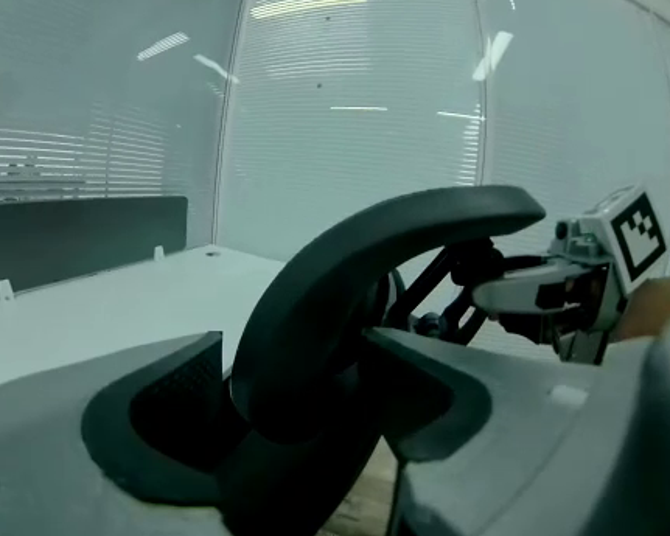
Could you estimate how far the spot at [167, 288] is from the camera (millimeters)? Estimated at 607 mm.
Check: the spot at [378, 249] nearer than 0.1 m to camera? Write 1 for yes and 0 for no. 1
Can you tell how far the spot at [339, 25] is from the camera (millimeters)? Its depth is about 706 mm.
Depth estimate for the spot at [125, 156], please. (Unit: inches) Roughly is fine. I'd say 21 in.
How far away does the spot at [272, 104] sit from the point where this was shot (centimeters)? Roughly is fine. It's about 87 cm away.
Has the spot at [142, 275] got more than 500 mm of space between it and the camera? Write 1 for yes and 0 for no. 1
